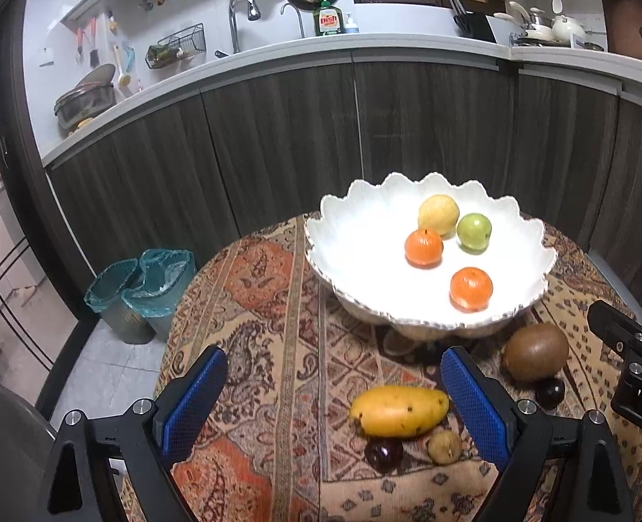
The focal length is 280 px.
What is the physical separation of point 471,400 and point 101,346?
1.402 meters

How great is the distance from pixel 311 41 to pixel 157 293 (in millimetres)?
827

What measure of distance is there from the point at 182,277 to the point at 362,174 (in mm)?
635

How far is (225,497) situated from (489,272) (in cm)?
35.5

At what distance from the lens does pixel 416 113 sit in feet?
2.037

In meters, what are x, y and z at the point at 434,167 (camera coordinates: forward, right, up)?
(0.706, 0.310, 0.263)

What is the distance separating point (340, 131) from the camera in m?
0.667

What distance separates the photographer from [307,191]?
775 mm

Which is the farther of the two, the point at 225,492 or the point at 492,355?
the point at 492,355

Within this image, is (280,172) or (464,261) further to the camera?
(280,172)

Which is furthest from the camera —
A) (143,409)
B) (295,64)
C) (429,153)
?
(429,153)

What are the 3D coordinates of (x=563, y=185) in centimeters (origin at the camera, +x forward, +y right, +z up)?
(42.8, 52.6, 17.3)

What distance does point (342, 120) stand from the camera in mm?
651

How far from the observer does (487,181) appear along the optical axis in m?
0.710

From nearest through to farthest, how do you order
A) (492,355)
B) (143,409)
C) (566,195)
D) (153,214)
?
(143,409), (492,355), (566,195), (153,214)

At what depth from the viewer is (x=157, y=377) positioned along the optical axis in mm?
814

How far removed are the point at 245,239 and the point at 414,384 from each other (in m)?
0.331

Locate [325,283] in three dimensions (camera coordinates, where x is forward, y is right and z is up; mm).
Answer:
(257, 4, -20)

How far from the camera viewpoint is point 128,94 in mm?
946

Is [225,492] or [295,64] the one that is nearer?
[225,492]

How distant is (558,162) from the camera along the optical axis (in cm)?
43.0

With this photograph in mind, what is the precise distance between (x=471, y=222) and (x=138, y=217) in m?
0.993

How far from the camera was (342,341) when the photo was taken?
26.2cm
